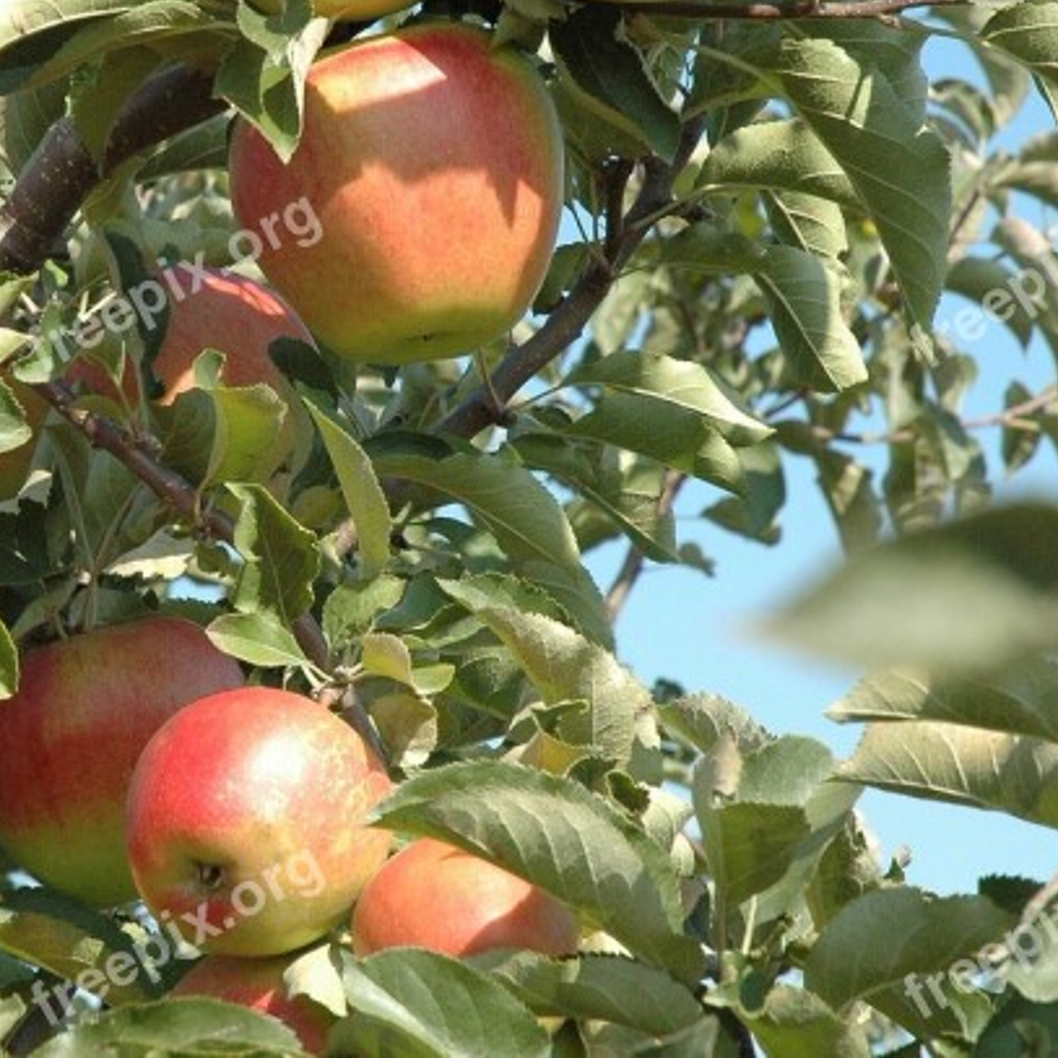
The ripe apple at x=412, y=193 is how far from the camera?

33.0in

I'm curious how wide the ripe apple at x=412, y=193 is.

3.4in

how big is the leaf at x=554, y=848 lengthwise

3.0in

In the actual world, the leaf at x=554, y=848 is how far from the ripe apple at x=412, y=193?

7.5in

